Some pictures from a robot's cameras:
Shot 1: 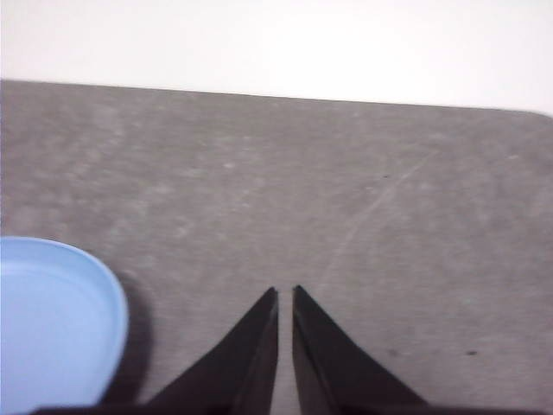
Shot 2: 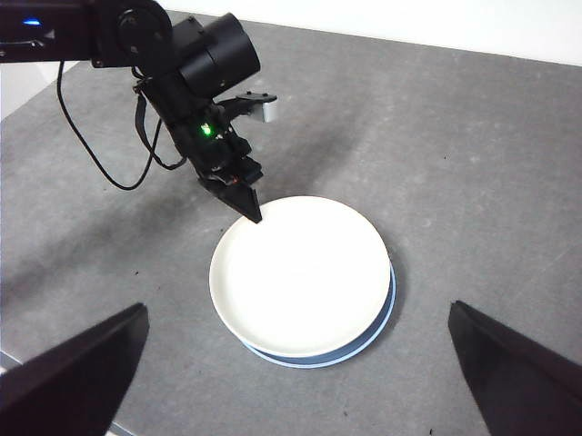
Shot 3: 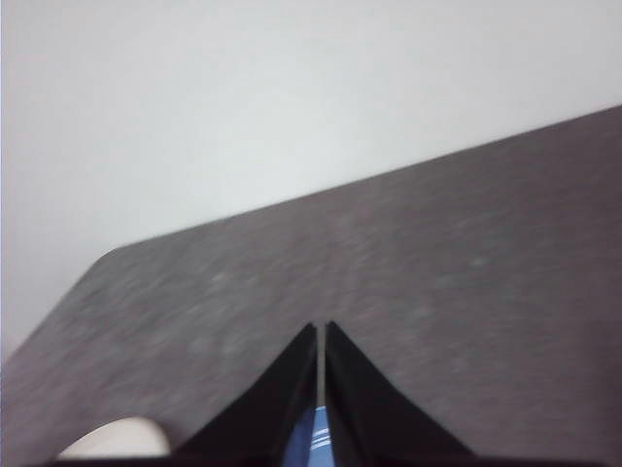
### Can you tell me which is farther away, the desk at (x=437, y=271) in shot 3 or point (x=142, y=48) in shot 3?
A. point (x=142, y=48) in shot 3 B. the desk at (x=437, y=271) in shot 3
A

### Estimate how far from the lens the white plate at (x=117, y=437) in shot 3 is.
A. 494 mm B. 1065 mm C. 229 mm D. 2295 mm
A

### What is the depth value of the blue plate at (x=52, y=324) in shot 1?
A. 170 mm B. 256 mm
B

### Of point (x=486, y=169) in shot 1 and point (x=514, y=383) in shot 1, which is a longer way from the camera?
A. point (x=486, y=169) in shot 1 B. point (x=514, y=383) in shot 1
A

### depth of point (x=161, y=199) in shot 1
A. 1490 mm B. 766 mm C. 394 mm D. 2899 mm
C

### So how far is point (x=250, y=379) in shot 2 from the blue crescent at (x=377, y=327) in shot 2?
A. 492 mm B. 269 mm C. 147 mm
C

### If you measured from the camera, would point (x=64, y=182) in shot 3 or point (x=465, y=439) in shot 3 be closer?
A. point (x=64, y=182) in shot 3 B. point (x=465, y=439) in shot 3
B

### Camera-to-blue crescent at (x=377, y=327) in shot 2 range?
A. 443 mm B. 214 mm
A

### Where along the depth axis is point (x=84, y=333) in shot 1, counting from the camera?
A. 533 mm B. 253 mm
B

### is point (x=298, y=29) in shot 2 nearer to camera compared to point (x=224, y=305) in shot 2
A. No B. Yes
A

